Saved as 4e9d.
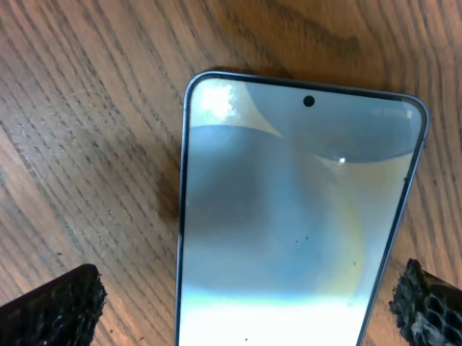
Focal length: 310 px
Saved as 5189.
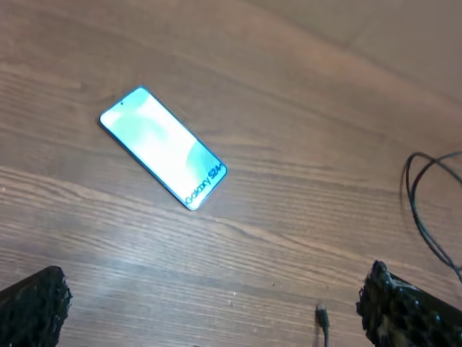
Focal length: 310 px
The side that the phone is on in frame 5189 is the left.
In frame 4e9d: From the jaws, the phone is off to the right as seen in the photo.
